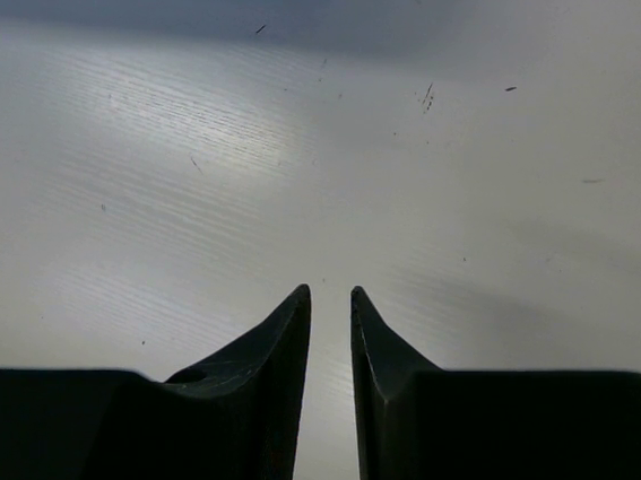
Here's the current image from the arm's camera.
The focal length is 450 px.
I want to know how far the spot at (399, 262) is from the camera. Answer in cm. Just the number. 29.7
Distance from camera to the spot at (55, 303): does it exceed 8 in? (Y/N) Y
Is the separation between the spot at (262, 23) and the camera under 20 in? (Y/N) Y
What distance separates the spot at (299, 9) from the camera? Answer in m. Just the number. 0.283
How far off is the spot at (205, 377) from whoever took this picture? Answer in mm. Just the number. 77
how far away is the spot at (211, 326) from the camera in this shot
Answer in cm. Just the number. 31.5
